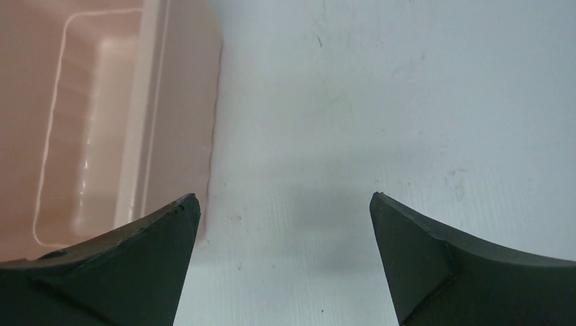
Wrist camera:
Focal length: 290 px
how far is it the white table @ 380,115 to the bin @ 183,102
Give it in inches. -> 7.2
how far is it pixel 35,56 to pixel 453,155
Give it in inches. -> 17.0
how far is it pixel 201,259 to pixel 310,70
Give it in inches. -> 9.1
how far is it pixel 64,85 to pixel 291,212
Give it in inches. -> 11.6
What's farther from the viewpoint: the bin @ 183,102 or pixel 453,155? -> pixel 453,155
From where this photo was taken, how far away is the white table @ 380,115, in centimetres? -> 29.0
